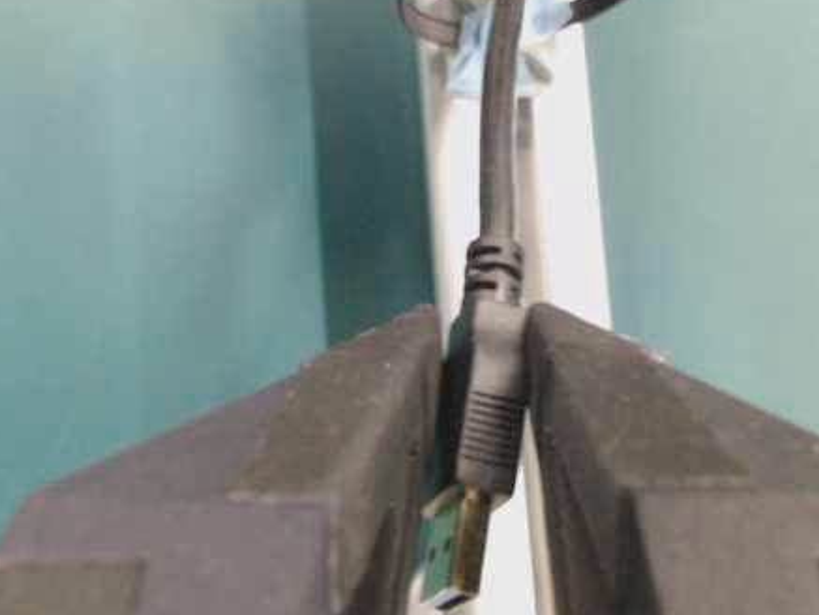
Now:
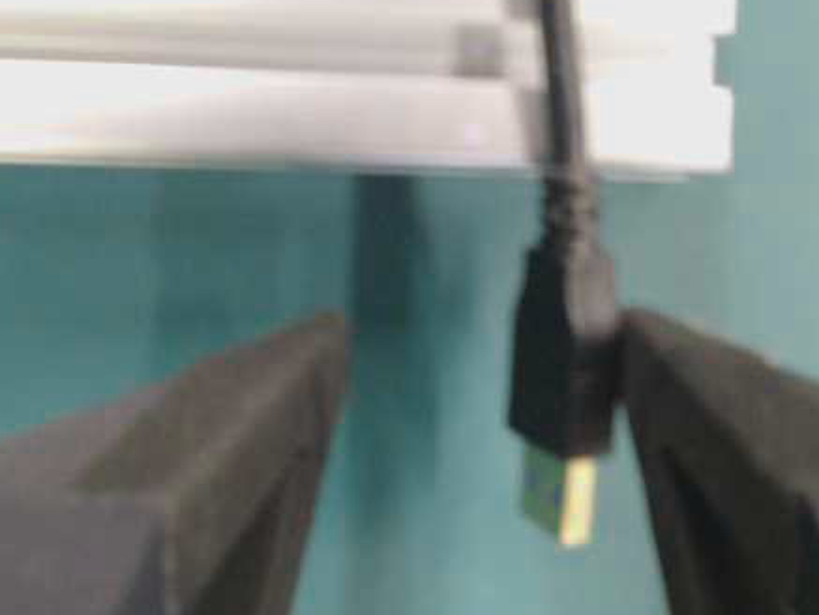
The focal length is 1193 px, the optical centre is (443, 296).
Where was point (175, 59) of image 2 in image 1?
out of view
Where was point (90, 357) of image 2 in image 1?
out of view
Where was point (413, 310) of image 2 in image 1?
out of view
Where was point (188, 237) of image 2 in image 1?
out of view
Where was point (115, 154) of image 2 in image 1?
out of view
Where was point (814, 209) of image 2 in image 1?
out of view
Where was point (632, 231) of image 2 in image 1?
out of view
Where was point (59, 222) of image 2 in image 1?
out of view
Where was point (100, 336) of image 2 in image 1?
out of view
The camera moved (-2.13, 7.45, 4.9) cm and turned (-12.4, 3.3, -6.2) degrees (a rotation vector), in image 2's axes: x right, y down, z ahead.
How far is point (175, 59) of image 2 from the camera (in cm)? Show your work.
Same point in image 1: out of view, so can't triangulate
Estimated depth ≈ 16.0 cm
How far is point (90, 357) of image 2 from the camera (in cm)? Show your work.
Same point in image 1: out of view, so can't triangulate
Estimated depth ≈ 18.0 cm
